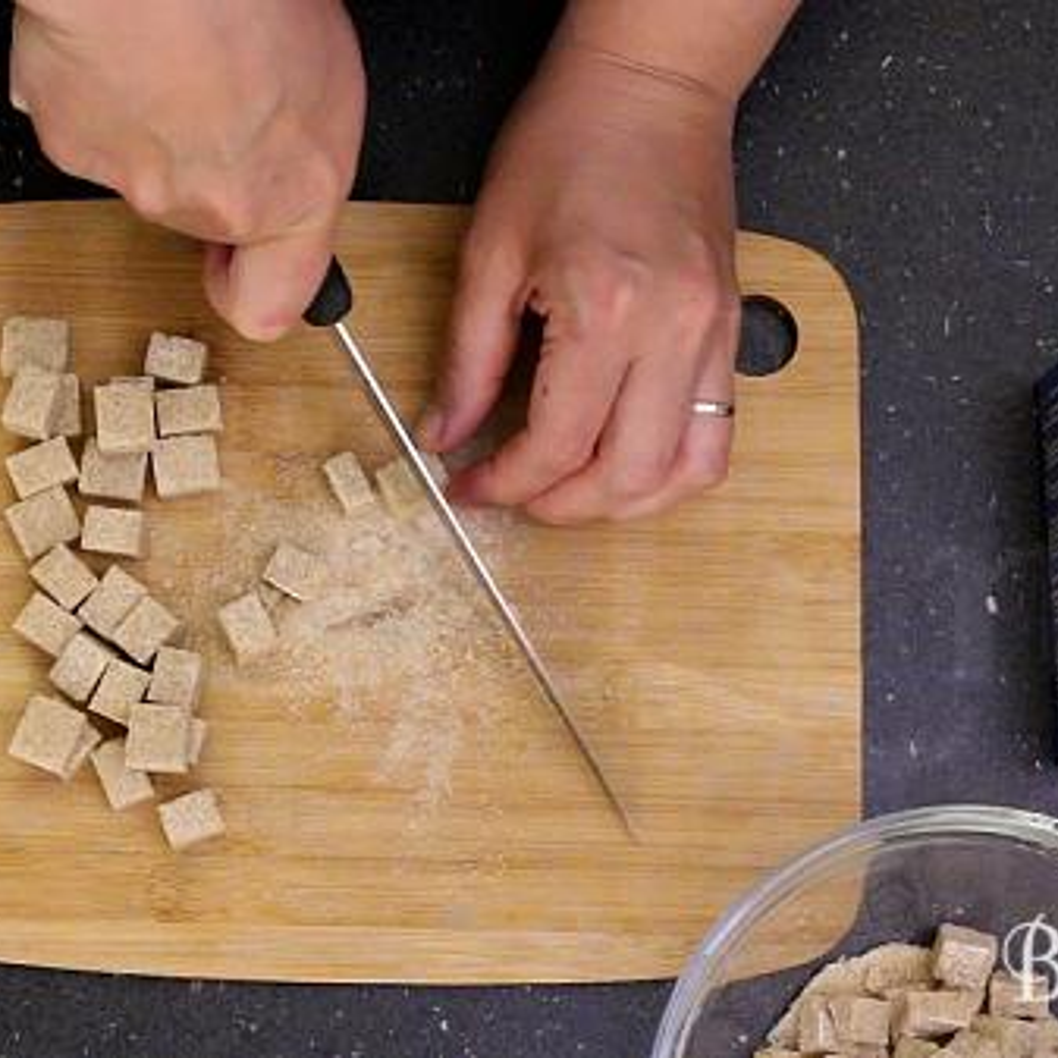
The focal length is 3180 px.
Q: Estimate how far from the lens the chef's knife is. Use cm.
A: 106 cm
